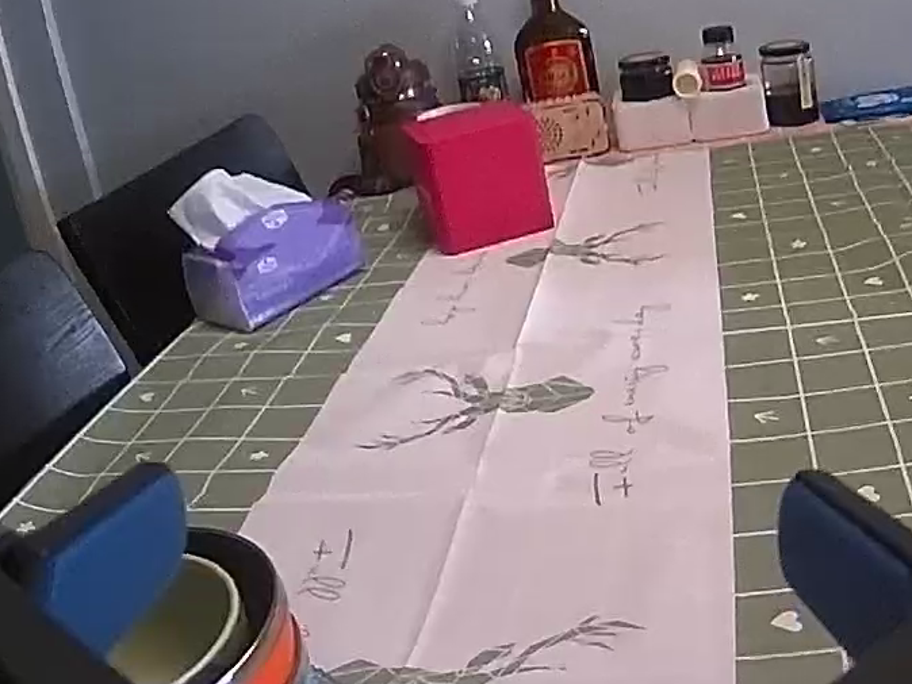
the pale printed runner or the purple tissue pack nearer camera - The pale printed runner
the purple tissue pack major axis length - 17.7 cm
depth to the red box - 99.9 cm
